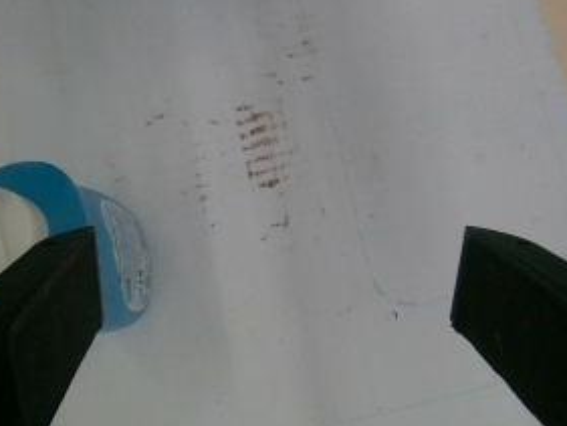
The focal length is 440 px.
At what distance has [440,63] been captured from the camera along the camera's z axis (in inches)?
14.99

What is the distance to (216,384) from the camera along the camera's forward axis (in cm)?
31.6

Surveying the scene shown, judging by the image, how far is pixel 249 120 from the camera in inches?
13.95

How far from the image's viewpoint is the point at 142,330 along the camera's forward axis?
318mm

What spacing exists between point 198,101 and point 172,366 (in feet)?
0.68

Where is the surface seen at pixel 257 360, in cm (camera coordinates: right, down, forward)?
(-2.0, 10.9, 32.2)

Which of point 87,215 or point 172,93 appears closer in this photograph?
point 87,215

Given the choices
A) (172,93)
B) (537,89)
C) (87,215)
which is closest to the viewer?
(87,215)

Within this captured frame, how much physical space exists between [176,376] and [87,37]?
28.2 cm

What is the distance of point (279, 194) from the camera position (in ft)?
1.14

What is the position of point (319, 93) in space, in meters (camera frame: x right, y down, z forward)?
(0.028, -0.097, 0.365)

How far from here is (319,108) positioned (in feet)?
1.19

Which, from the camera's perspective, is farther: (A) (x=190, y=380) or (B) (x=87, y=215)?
(A) (x=190, y=380)

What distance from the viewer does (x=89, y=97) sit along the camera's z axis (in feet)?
1.13

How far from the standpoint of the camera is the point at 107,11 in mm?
356

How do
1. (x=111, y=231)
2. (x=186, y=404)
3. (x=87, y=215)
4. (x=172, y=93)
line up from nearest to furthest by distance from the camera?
(x=87, y=215)
(x=111, y=231)
(x=186, y=404)
(x=172, y=93)

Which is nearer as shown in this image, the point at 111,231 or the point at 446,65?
the point at 111,231

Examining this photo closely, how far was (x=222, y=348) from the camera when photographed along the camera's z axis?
322mm

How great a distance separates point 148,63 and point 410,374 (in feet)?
1.04

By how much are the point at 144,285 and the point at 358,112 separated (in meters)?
0.22

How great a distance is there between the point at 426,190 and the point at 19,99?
0.34 m

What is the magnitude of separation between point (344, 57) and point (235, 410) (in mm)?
291

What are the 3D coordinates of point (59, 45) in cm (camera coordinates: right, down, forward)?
(-18.5, -13.9, 34.7)
